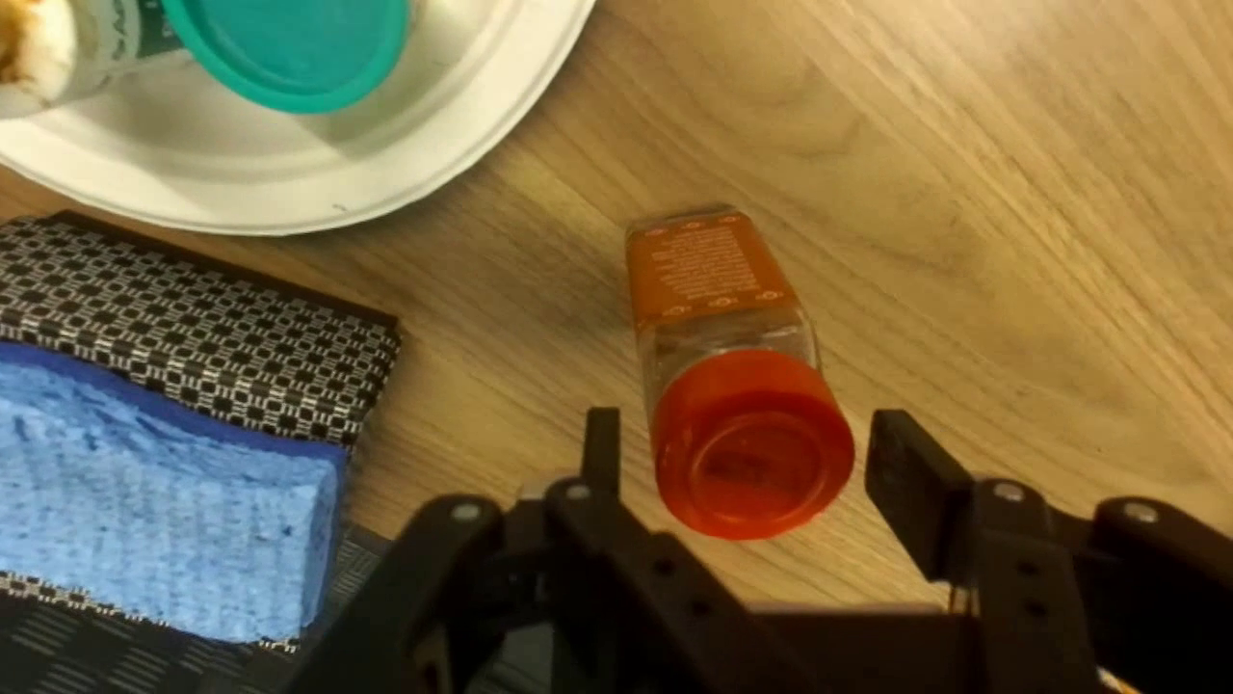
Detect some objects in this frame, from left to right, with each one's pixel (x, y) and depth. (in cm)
- blue sponge: [115, 490]; 18.0 cm
- white plate: [177, 148]; 20.0 cm
- black patterned cloth: [242, 347]; 19.9 cm
- red-capped spice bottle: [749, 439]; 14.8 cm

